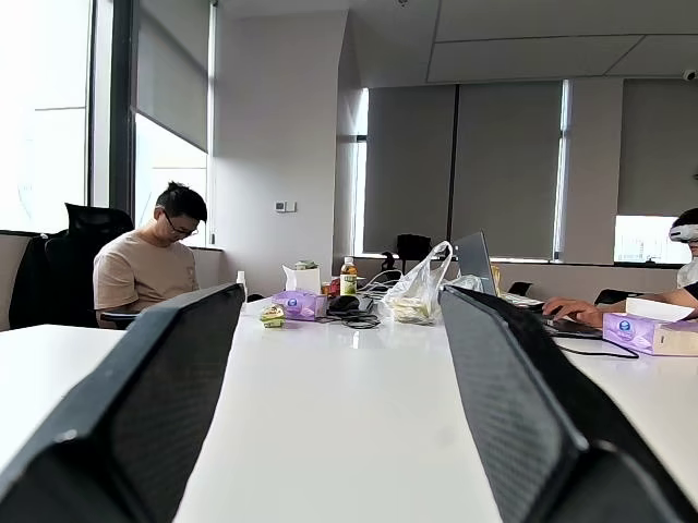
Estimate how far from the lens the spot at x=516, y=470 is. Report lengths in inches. 2.4 inches
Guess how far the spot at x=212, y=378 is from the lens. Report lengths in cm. 8.0 centimetres
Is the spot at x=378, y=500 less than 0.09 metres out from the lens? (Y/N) N
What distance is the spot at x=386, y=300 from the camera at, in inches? 35.5 inches
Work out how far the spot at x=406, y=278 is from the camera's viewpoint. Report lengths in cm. 88.7 centimetres
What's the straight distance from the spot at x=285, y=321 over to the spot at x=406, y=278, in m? 0.341 metres
